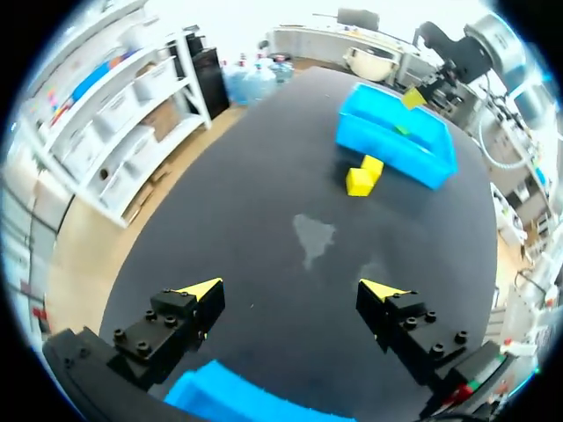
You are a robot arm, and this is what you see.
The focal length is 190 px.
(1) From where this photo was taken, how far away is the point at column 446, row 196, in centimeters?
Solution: 27.3 centimeters
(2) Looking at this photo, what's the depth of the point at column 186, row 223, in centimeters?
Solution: 25.4 centimeters
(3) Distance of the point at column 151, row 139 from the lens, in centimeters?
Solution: 95.7 centimeters
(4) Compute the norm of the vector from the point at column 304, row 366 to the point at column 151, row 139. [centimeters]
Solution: 145.8 centimeters
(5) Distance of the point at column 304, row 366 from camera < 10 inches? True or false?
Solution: True
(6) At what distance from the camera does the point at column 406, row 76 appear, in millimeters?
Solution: 1472 millimeters
